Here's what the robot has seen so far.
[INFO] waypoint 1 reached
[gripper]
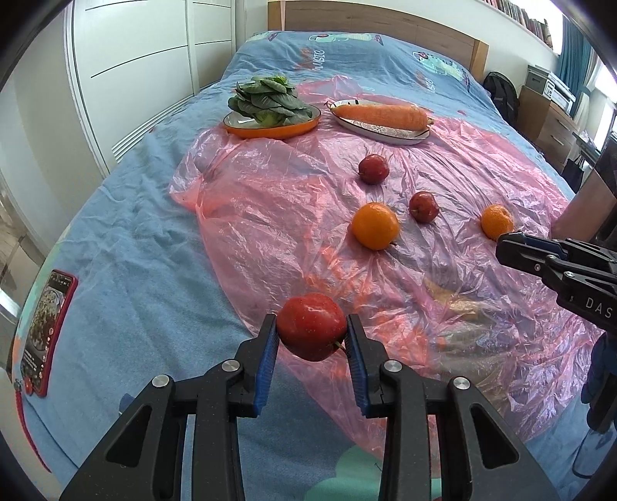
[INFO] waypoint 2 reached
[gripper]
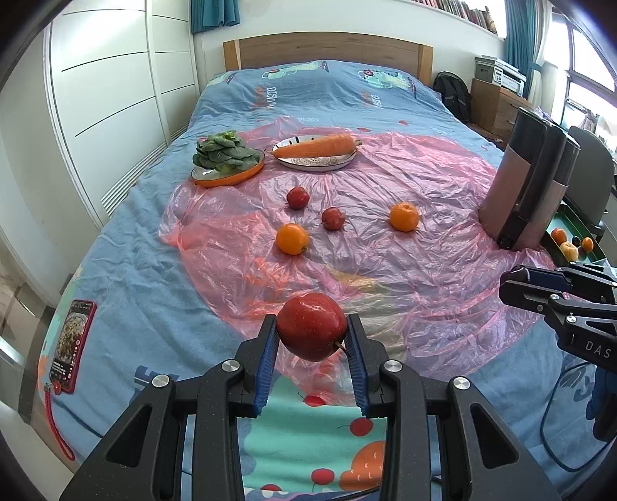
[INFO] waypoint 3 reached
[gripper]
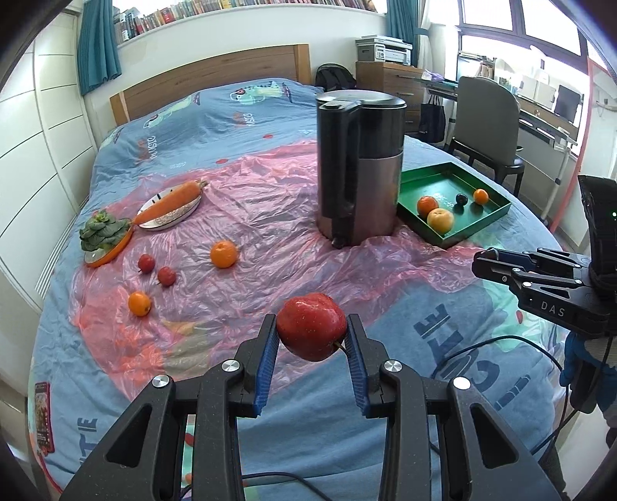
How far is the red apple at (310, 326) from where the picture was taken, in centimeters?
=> 10.1 cm
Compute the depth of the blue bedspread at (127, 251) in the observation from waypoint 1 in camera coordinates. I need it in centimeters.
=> 19.6 cm
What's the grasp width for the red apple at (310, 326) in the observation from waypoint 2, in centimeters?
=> 3.2 cm
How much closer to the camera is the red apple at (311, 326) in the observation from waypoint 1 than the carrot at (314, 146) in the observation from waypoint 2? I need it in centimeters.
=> 36.5 cm
